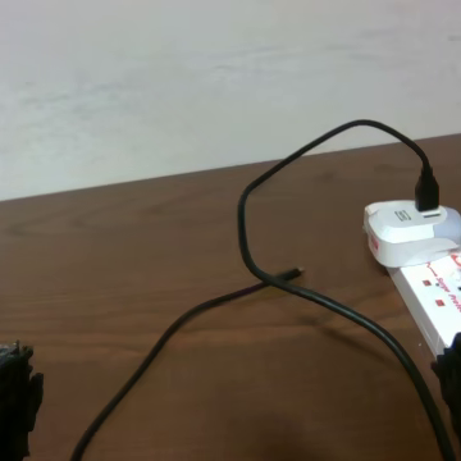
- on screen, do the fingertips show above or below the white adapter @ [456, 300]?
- The fingertips appear below the white adapter @ [456, 300] in the picture.
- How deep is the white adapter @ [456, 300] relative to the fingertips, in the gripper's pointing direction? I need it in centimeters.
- 17.0 cm forward.
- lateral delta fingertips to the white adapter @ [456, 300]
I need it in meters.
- Estimate: 0.158 m right.
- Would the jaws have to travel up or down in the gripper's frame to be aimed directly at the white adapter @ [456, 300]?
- Move the gripper down.
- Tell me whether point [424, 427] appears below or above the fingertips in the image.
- In the image, point [424, 427] is below the fingertips.
